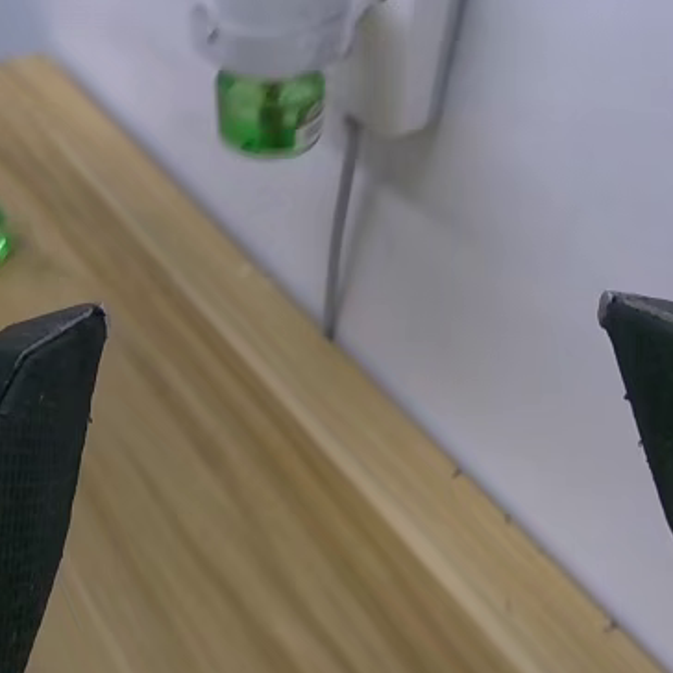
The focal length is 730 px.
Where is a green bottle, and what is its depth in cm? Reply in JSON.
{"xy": [269, 117], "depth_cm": 28.1}
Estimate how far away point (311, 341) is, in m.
0.457
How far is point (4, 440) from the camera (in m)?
0.069
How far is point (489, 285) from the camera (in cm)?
33.3
